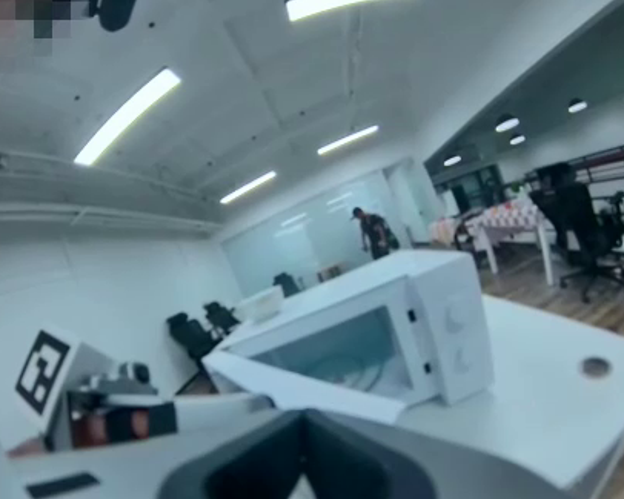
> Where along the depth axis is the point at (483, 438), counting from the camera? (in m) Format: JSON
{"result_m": 0.23}
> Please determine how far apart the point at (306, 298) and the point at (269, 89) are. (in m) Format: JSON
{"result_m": 4.06}
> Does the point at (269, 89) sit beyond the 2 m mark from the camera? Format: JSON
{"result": true}
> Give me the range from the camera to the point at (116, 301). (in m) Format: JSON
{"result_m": 2.51}
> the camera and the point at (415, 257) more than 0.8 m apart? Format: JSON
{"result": false}
